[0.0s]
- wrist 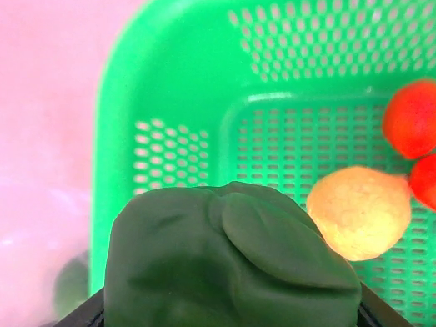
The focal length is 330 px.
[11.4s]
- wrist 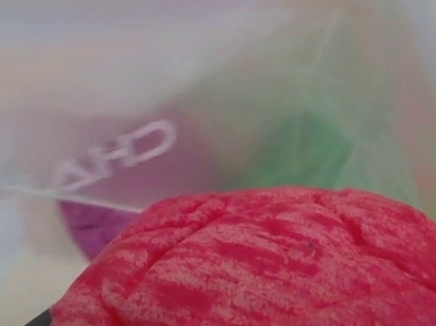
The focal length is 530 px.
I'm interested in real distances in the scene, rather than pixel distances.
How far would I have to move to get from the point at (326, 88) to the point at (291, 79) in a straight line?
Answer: 25 millimeters
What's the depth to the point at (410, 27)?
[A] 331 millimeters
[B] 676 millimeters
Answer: [A] 331 millimeters
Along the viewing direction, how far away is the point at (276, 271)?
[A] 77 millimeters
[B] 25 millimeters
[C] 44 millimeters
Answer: [A] 77 millimeters
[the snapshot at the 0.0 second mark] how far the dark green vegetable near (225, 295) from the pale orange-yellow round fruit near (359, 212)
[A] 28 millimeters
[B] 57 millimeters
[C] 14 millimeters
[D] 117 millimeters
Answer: [D] 117 millimeters
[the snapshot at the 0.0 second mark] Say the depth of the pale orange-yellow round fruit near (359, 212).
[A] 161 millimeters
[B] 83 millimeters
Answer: [A] 161 millimeters
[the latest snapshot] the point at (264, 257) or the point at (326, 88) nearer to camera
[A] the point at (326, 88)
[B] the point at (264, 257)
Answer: [B] the point at (264, 257)
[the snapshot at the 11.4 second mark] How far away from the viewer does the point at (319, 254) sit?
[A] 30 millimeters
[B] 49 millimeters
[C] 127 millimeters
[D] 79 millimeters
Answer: [D] 79 millimeters
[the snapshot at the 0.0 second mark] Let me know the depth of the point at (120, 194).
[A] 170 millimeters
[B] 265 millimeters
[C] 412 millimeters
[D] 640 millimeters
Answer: [A] 170 millimeters
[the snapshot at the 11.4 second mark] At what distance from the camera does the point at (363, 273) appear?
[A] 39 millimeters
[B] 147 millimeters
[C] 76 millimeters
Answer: [C] 76 millimeters
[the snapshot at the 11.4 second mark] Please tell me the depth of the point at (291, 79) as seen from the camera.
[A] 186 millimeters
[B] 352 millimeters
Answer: [B] 352 millimeters
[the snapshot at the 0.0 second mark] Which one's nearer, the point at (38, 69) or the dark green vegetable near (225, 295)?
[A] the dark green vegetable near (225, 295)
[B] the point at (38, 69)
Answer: [A] the dark green vegetable near (225, 295)
